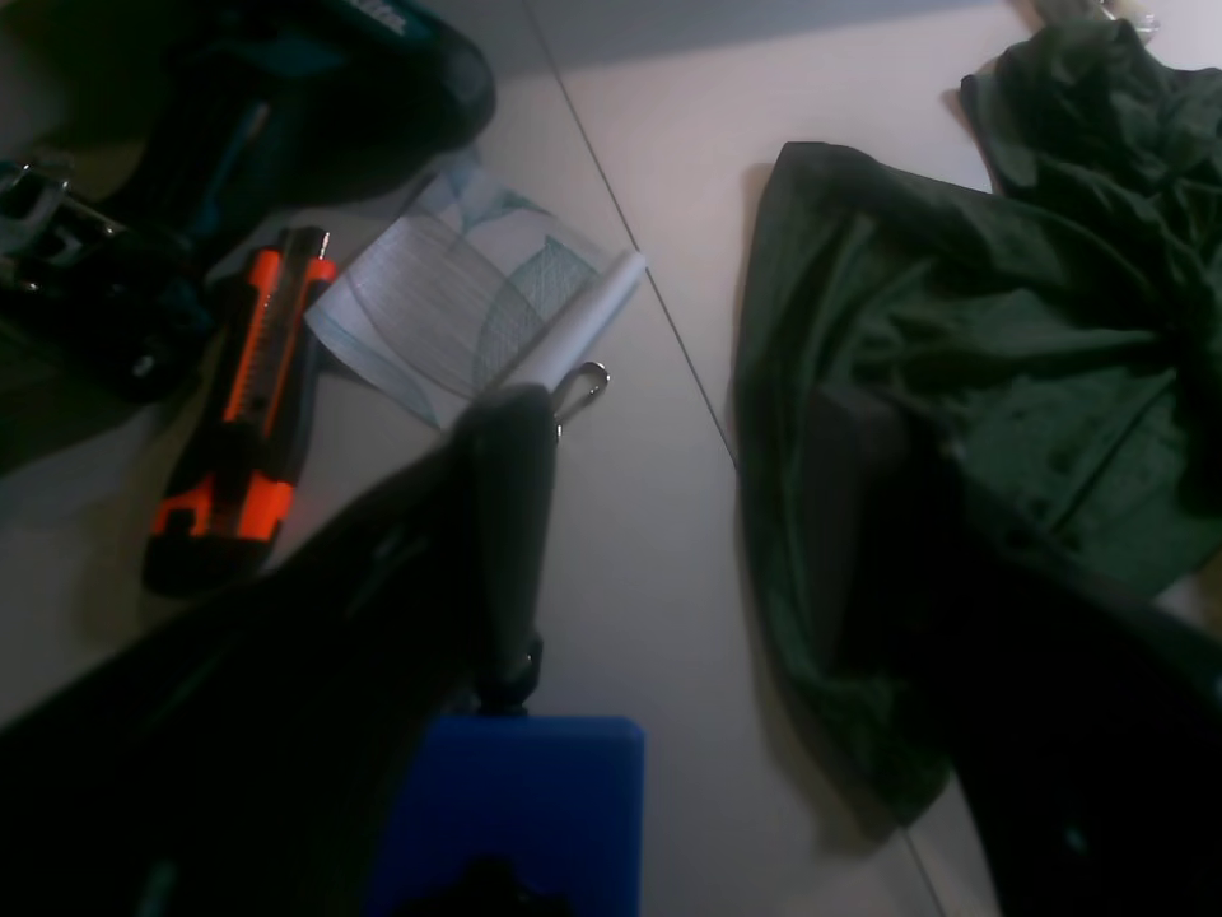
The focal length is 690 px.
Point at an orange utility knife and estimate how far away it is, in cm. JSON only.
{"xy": [218, 524], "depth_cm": 25.2}
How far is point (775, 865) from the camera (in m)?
0.280
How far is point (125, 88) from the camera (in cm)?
31.4
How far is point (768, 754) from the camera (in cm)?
29.2
